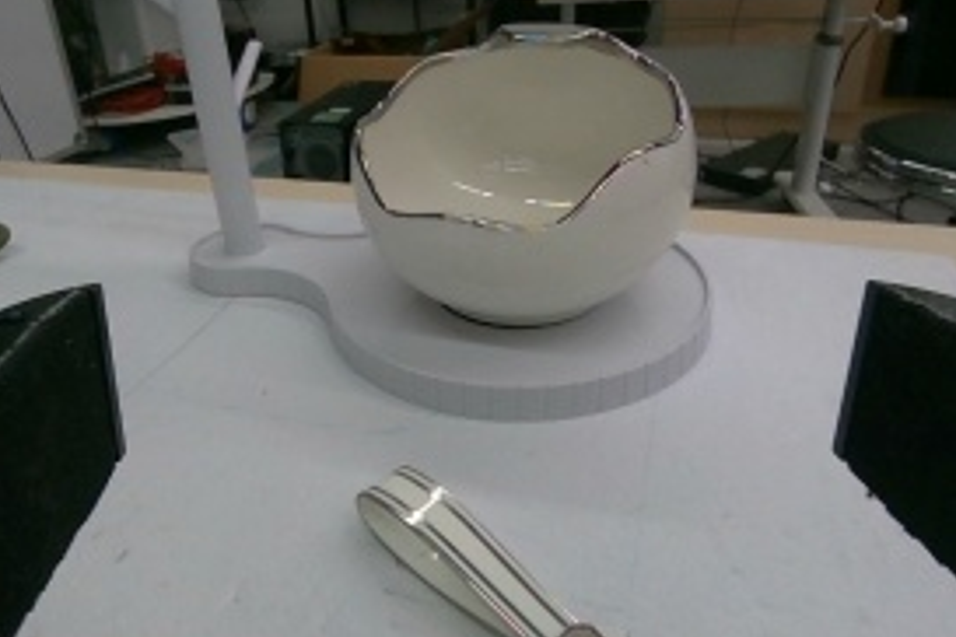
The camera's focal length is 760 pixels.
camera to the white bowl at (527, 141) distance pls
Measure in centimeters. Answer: 35.0 centimeters
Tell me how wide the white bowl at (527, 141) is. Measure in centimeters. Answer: 12.5 centimeters
